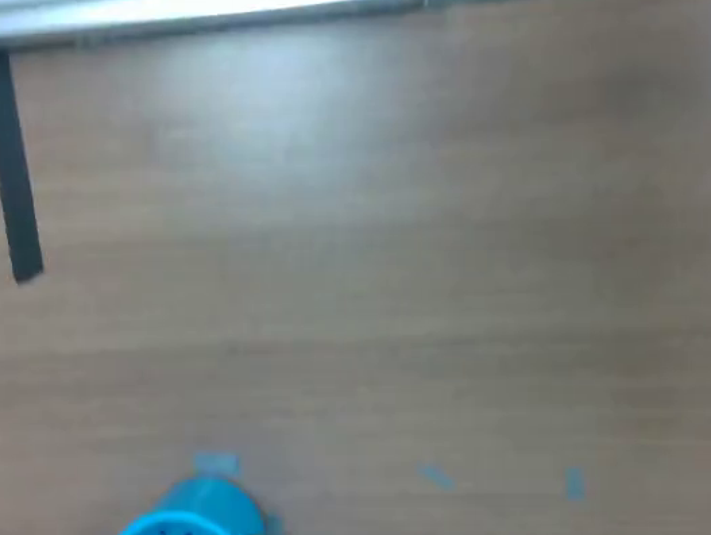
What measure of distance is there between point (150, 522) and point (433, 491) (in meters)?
0.20

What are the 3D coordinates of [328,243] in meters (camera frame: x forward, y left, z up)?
(0.560, 0.018, 0.016)

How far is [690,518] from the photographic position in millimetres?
570

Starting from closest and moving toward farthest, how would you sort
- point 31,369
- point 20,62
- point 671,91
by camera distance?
1. point 671,91
2. point 20,62
3. point 31,369

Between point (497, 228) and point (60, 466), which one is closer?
point (497, 228)

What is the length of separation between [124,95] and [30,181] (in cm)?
9.3

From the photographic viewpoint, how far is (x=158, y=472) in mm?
605

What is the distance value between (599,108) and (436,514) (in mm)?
298

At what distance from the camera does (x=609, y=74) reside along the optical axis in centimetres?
52.3

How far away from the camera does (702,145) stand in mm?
525

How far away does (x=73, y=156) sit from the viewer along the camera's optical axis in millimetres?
567

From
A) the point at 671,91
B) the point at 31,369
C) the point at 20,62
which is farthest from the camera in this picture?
the point at 31,369

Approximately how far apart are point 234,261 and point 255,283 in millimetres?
21

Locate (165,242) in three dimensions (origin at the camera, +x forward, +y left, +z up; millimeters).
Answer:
(572, 133, 17)

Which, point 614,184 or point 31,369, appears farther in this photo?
point 31,369

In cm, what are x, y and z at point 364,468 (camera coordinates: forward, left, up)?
(58.8, -0.7, -14.3)

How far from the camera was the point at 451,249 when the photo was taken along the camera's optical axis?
553mm

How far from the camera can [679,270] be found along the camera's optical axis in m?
0.54

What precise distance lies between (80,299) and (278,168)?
173 millimetres

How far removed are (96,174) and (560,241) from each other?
317 mm

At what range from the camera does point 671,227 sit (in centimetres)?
53.6

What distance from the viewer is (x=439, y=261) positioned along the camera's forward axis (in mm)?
555
